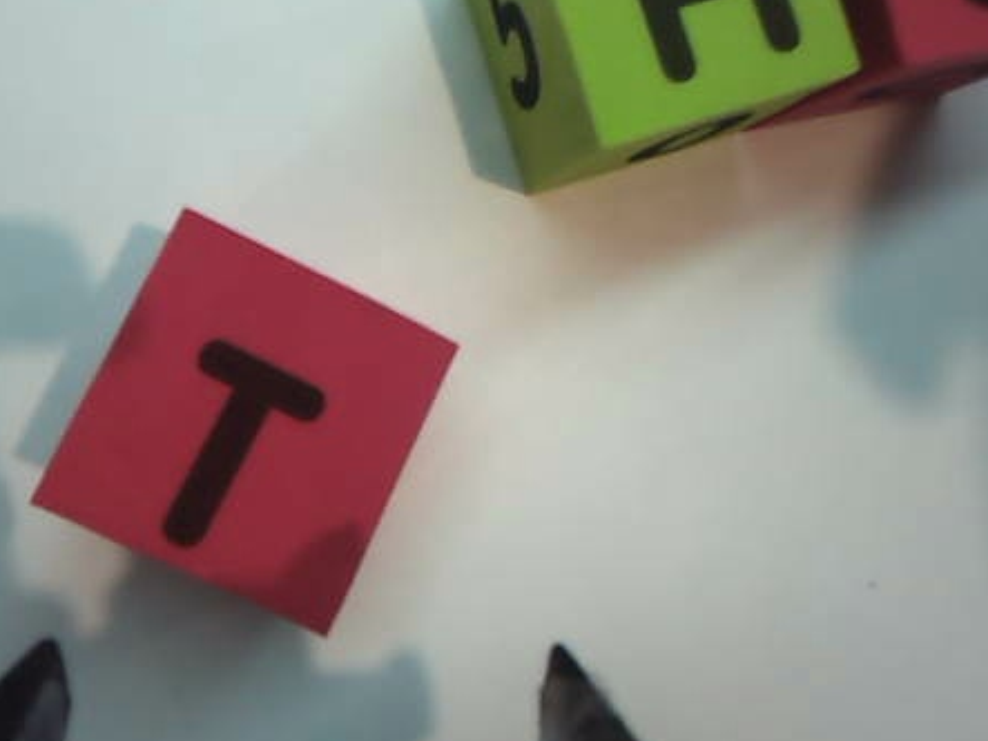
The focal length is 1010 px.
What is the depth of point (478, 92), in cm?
21.9
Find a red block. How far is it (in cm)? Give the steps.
Pixel: (239, 436)
Endpoints: (179, 566), (320, 275)
Size in pixels = √((320 − 179)² + (566 − 275)²) = 323 px
Physical size ≈ 5.0 cm
Depth = focal length × physical size ÷ size in pixels = 1010 × 5.0 ÷ 323 = 15.6 cm
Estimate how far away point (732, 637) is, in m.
0.216
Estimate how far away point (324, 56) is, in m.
0.216
